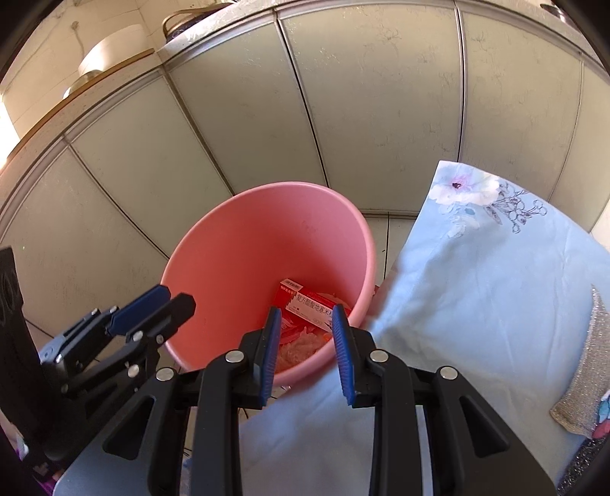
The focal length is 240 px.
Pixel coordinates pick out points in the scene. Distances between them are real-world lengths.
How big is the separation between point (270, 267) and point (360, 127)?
1.409 ft

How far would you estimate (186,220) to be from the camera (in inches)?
26.20

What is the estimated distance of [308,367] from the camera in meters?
0.14

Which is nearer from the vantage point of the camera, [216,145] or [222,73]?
[222,73]

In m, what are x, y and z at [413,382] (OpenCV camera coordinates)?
(0.038, 0.046, 0.067)

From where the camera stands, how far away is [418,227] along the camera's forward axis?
20.0cm

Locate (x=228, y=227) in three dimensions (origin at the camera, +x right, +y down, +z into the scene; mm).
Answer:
(-100, -31, 289)

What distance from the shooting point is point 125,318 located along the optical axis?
124 millimetres

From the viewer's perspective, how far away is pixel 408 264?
177mm

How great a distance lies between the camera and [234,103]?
0.54 m

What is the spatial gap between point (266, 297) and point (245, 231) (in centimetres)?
13.6

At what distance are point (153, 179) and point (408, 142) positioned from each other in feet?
2.28

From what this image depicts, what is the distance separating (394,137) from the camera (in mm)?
528

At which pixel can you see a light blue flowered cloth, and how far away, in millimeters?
(476, 286), 148 millimeters

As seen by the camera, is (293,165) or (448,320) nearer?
(448,320)

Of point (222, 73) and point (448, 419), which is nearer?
point (448, 419)

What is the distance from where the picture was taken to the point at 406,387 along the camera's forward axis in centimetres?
6.0

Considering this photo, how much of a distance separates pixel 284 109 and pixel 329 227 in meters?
0.45
